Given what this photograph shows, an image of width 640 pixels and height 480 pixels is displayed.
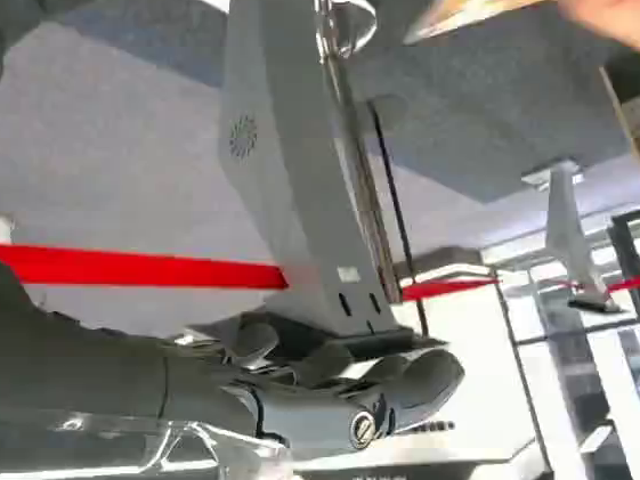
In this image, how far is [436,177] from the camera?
3.046 m

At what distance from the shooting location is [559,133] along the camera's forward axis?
9.121 ft

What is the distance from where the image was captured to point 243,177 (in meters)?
1.075

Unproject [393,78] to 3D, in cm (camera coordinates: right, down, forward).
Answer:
(27.9, -62.2, 191.1)

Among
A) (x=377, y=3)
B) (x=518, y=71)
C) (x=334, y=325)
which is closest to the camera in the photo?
(x=334, y=325)

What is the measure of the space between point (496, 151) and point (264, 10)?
2.075 metres

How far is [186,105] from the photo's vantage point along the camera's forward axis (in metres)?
1.795

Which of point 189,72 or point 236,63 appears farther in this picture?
point 189,72

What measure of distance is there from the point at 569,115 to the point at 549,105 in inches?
9.62

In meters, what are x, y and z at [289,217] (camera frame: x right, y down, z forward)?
(-0.061, -0.045, 0.976)

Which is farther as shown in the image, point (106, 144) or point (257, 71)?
point (106, 144)

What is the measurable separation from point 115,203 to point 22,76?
40.38 inches

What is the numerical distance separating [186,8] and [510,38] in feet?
3.806

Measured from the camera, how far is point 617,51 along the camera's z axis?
204.7cm

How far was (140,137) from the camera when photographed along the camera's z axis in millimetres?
1931

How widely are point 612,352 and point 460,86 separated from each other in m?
4.540

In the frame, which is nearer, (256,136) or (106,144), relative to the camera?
(256,136)

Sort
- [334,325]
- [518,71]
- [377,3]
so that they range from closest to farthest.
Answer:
[334,325] < [377,3] < [518,71]

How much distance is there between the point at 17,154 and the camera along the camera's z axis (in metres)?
1.878

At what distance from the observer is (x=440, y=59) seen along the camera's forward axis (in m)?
1.854

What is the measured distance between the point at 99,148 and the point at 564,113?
2.212m

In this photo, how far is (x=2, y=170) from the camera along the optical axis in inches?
77.34

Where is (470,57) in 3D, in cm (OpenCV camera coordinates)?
(56.8, -69.0, 188.4)
